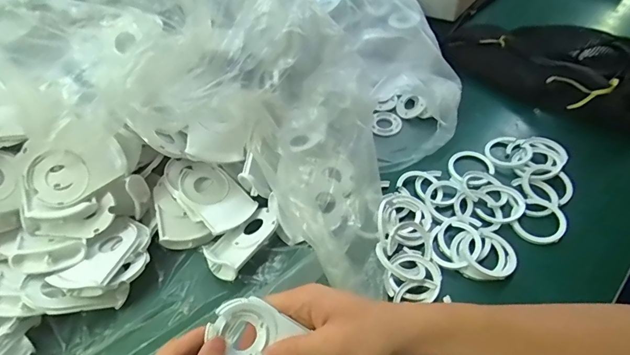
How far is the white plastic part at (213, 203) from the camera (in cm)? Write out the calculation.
Edge pixels: (183, 168), (241, 224)
Real size ≈ 8.4 cm
Apparent size = √((241 - 183)² + (224 - 168)²) = 81 px
Focal length ≈ 400 px
Distance = focal length × real size / apparent size = 400 × 8.4 / 81 = 41.5 cm
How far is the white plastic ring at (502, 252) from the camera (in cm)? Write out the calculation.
Edge pixels: (463, 253), (515, 254)
Real size ≈ 5.1 cm
Apparent size = √((515 - 463)² + (254 - 253)²) = 52 px
Distance = focal length × real size / apparent size = 400 × 5.1 / 52 = 39.2 cm
